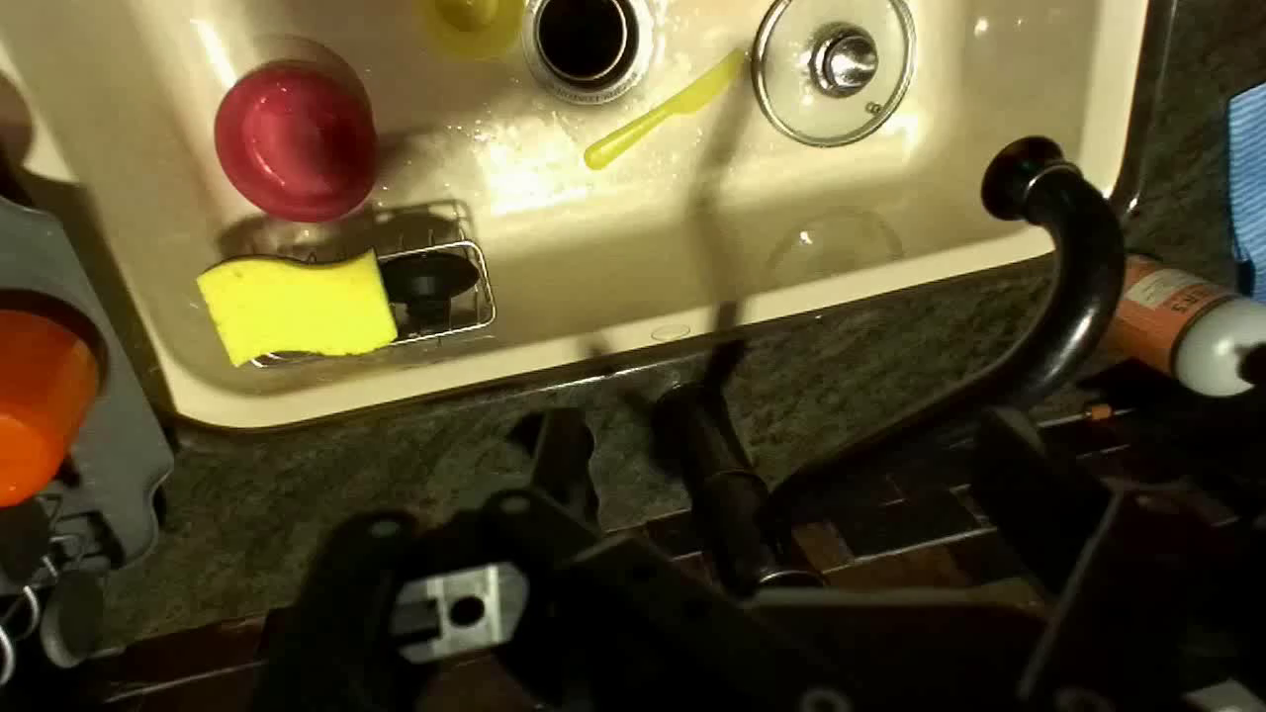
<question>I'm curious, is the red bowl seen at (294,138) wider than 9.2 cm? (Y/N)</question>
<answer>Y</answer>
<question>If the camera stays put, does the yellow sponge need to go right or left to end up horizontally centred?</question>
<answer>right</answer>
<question>To get to the yellow sponge, what vertical direction in the photo does the red bowl seen at (294,138) need to move in?</question>
<answer>down</answer>
